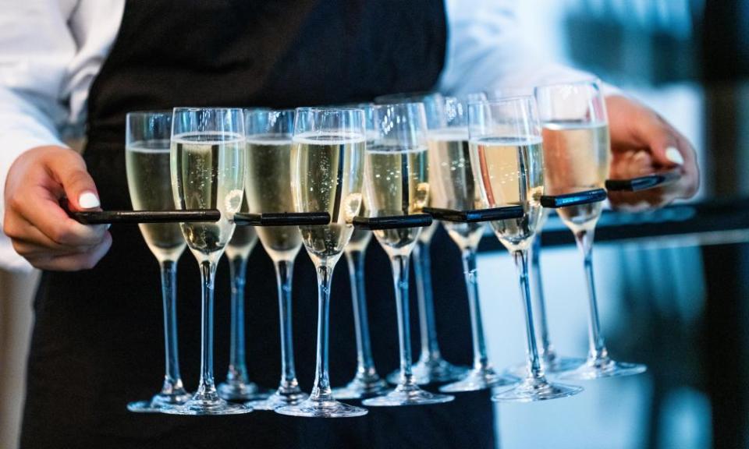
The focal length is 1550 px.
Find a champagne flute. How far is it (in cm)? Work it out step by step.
Location: (327, 243)
Opposite edges: (322, 416), (329, 110)
Apparent size = √((329 - 322)² + (416 - 110)²) = 306 px
Physical size ≈ 22.2 cm
Distance from the camera = focal length · physical size / apparent size = 1550 · 22.2 / 306 = 112.5 cm
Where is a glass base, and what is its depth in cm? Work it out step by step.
Location: (322, 409)
Opposite edges: (275, 409), (367, 411)
Apparent size = √((367 - 275)² + (411 - 409)²) = 92 px
Physical size ≈ 6.5 cm
Distance from the camera = focal length · physical size / apparent size = 1550 · 6.5 / 92 = 109.5 cm
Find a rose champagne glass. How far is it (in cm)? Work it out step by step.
Location: (522, 188)
Opposite edges: (501, 101), (538, 398)
Apparent size = √((538 - 501)² + (398 - 101)²) = 299 px
Physical size ≈ 22.7 cm
Distance from the camera = focal length · physical size / apparent size = 1550 · 22.7 / 299 = 117.7 cm
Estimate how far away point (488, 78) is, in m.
1.56
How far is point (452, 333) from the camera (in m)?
1.47
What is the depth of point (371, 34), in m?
1.42
